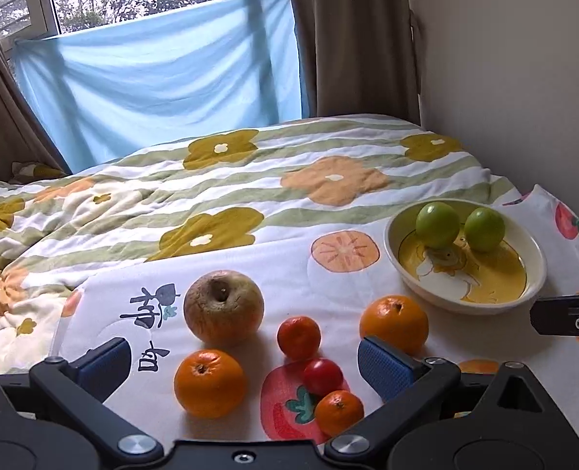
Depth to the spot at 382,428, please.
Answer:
Somewhere near 6.6 cm.
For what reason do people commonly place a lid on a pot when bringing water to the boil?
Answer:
A lid retains heat, so the water boils sooner and less energy is used.
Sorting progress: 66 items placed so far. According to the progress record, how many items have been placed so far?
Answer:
66 items
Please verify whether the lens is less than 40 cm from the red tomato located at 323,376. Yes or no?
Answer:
Yes
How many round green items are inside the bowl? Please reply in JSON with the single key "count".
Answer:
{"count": 2}
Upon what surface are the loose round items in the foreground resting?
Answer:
A patterned cloth
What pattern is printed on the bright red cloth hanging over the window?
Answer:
The cloth hanging over the window is light blue rather than bright red, and it shows no printed pattern.
